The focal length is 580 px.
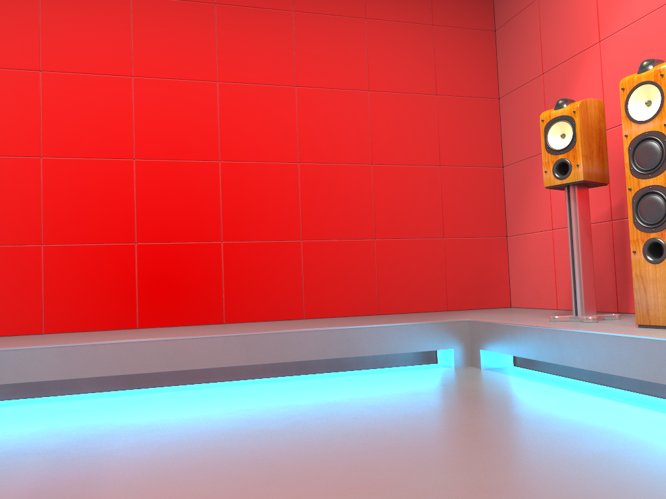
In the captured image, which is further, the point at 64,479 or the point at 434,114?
the point at 434,114

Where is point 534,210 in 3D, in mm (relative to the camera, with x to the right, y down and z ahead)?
(1323, -259, 3790)

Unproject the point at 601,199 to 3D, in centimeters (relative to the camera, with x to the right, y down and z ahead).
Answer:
(149, -28, 321)

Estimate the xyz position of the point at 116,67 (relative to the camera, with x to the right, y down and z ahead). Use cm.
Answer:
(-128, -108, 342)

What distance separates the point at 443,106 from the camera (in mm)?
4025

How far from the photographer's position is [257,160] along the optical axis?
3.63 metres

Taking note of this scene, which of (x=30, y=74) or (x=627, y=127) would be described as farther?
(x=30, y=74)

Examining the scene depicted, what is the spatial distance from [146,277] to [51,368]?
0.97 m

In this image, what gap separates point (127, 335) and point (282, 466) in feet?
5.44

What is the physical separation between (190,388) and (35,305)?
1154 mm

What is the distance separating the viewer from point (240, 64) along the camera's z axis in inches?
143

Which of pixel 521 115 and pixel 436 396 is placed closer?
pixel 436 396

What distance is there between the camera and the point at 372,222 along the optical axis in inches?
150

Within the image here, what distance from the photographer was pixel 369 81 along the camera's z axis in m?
3.88

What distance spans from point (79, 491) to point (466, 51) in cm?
372

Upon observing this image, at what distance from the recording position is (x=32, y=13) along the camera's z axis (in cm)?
331

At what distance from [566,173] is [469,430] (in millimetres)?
1522

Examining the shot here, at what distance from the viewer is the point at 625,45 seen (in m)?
3.02

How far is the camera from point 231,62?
3.62 meters

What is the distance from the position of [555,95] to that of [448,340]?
1.71 metres

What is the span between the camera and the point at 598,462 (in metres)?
1.43

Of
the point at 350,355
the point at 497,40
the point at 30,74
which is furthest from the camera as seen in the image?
the point at 497,40

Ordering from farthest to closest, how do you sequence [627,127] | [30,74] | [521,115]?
[521,115] > [30,74] > [627,127]
